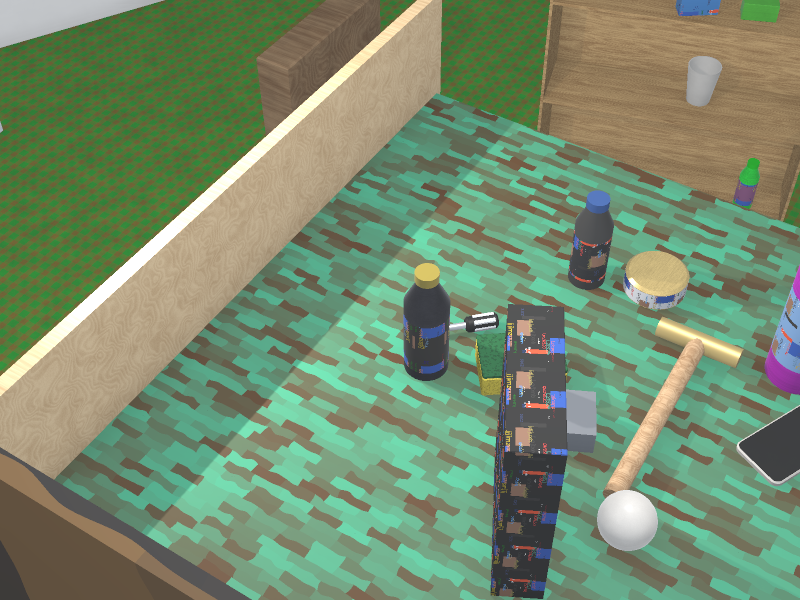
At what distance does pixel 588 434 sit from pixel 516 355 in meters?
0.270

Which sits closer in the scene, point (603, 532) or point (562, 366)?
point (562, 366)

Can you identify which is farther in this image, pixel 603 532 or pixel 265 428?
pixel 265 428

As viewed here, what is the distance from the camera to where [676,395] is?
140.1cm

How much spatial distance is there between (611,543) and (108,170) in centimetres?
223.6

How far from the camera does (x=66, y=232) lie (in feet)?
9.731

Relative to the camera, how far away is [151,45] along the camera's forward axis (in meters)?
3.536

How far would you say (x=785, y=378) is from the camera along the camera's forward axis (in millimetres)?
1417

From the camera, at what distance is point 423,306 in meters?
1.355

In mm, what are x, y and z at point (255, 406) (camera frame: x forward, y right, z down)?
(1423, -181, 134)

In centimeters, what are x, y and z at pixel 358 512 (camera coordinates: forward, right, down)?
(131.7, -4.8, 24.7)

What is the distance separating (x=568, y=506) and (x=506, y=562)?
0.160 metres

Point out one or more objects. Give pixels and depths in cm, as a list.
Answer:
- bottle [591,243]: 148.9 cm

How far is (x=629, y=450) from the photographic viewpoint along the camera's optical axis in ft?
4.409

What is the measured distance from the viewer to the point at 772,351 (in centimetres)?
142.3

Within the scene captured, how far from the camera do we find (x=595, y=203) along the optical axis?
1457 millimetres

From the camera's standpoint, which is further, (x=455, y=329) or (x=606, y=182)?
(x=606, y=182)

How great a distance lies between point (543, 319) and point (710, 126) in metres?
1.793
